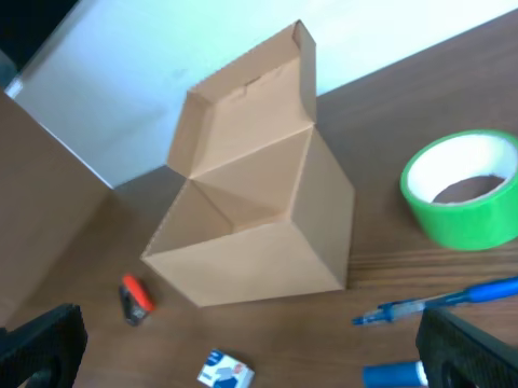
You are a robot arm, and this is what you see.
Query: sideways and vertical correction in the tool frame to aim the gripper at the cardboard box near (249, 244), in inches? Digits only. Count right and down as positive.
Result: -0.1, +3.7
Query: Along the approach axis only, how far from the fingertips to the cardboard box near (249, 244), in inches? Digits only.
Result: 7.3
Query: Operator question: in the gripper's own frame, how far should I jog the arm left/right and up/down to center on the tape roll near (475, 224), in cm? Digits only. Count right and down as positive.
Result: +16.2, +5.6
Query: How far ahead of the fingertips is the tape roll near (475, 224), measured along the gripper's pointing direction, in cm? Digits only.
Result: 15.2
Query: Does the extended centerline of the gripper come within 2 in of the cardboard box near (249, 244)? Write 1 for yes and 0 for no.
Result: 0
